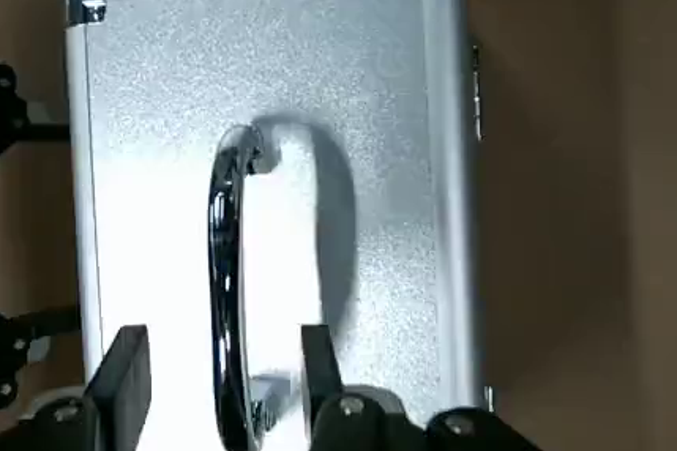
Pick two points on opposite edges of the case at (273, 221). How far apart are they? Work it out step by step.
Real size: about 14.9 cm
Endpoints: (80, 233), (472, 210)
Size in the image = sqrt((472 - 80)^2 + (233 - 210)^2) = 393 px
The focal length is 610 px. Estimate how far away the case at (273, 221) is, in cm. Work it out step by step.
Distance = focal length * real size / size in the image = 610 * 14.9 / 393 = 23.1 cm
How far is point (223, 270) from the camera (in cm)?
17.7
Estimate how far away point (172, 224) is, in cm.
23.4
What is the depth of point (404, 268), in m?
0.212
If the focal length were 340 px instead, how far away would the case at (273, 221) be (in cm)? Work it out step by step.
Distance = focal length * real size / size in the image = 340 * 14.9 / 393 = 12.9 cm
